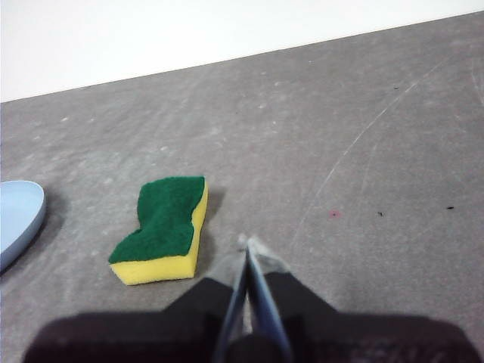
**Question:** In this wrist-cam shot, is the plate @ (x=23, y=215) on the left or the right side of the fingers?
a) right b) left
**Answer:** b)

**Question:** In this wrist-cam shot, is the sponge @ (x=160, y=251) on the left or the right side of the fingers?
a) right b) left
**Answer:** b)

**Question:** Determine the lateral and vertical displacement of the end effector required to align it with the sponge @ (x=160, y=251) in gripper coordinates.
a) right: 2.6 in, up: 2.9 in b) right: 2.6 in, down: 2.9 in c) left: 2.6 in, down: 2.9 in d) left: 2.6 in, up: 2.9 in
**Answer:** c)

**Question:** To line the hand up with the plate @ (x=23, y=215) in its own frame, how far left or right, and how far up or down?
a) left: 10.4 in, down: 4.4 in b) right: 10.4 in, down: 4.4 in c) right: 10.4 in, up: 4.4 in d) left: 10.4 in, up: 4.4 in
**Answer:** a)

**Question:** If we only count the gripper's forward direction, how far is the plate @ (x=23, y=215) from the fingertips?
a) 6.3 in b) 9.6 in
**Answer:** b)

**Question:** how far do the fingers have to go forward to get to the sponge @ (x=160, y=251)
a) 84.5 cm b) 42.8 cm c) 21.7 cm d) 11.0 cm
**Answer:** d)

